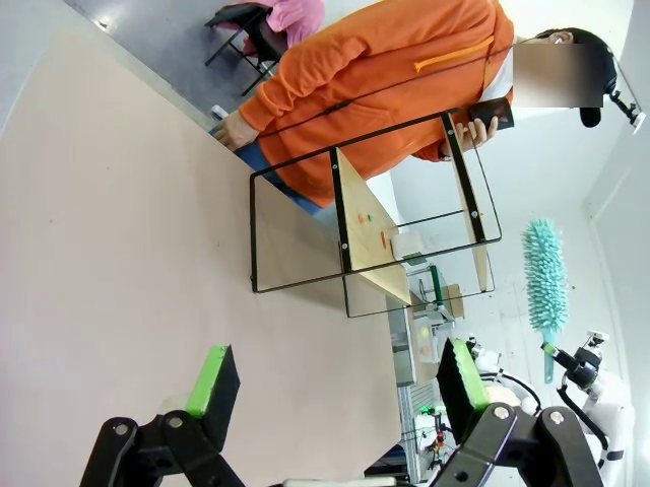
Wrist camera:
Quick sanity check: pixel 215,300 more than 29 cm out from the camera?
Yes.
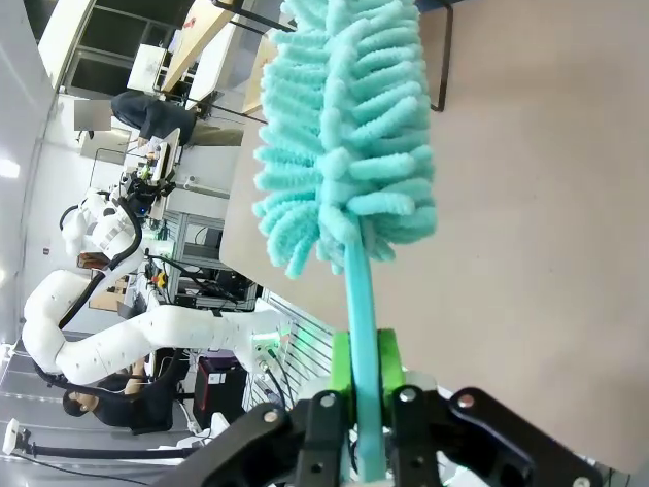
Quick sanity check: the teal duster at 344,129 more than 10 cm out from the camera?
Yes.
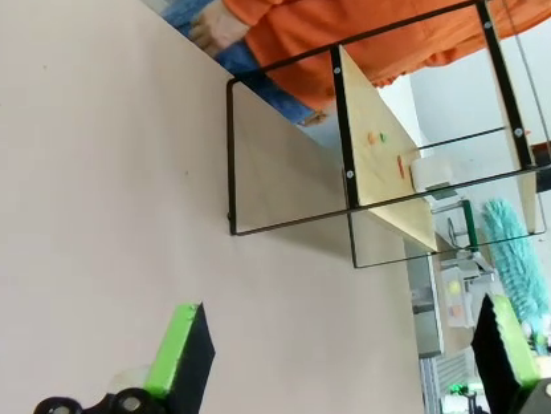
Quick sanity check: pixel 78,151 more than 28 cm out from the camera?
Yes.
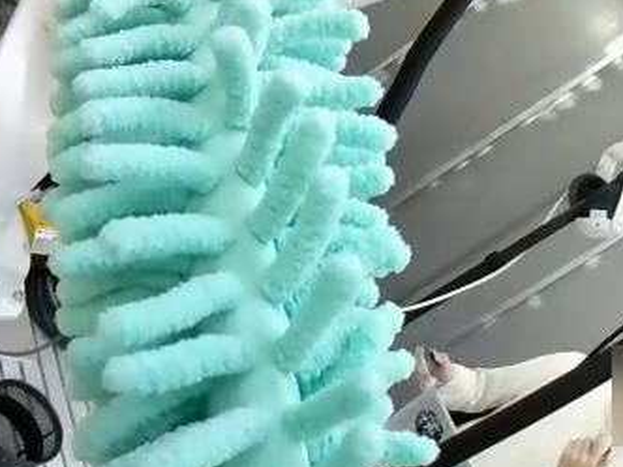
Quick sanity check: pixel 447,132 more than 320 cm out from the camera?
No.
